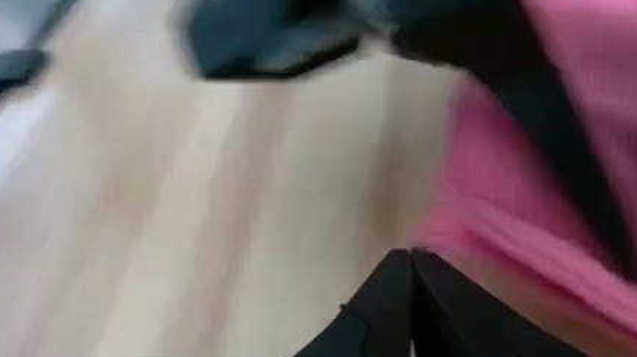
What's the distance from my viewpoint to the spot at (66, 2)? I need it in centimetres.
33.1

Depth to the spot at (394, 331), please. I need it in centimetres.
6.5

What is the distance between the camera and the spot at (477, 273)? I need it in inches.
4.5

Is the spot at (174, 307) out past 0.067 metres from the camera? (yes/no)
yes

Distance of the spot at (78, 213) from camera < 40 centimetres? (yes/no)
yes

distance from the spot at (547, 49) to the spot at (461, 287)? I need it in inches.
2.1

